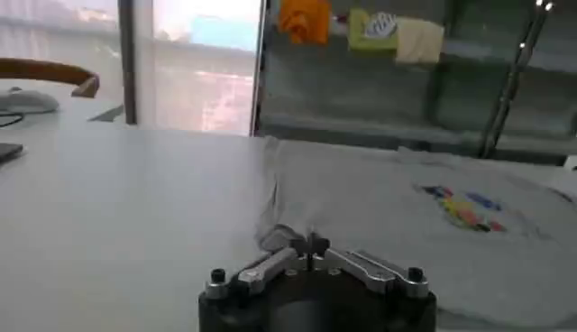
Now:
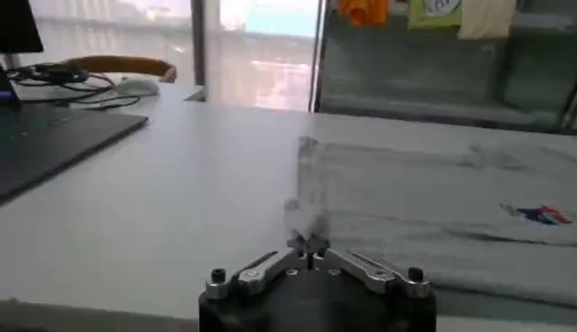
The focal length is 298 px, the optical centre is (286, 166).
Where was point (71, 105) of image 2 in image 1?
out of view
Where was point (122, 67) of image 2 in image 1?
[28, 73]
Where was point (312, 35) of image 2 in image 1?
[254, 50]
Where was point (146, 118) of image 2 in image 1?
[21, 146]
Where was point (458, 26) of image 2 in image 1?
[394, 50]
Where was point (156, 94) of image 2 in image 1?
[53, 111]
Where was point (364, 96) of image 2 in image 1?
[306, 115]
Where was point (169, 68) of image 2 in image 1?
[89, 77]
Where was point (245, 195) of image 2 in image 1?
[134, 267]
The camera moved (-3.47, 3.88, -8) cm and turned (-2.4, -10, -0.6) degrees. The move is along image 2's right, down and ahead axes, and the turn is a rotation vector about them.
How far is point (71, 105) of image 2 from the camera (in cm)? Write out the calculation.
Match in image 1: out of view, so can't triangulate
Depth ≈ 61.0 cm
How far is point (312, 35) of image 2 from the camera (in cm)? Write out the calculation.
Match in image 1: (254, 50)
Lens distortion: small
With the camera's turn undone = (254, 50) rotated by (2.4, 10, 0.6) degrees = (307, 36)
Parallax in x = 307 − 312 = -5 px, too small to triangulate
Depth ≈ 166.4 cm
